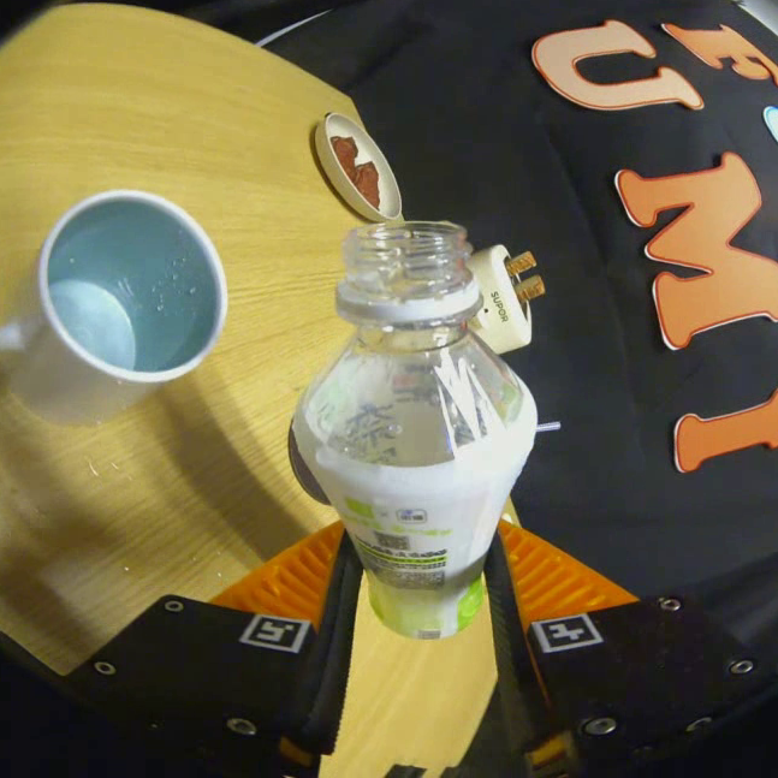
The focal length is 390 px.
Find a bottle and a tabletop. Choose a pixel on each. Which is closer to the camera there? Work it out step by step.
Bottle: at (415, 441), depth ≈ 8.0 cm
Tabletop: at (150, 490), depth ≈ 16.4 cm
Depths: 8.0 < 16.4
Closer to the camera: bottle
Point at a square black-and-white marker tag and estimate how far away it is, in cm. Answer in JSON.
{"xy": [275, 633], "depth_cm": 6.3}
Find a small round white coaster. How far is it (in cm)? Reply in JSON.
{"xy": [358, 166], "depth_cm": 55.6}
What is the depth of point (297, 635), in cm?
6.3
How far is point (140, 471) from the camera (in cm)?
16.3
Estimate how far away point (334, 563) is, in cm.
10.9
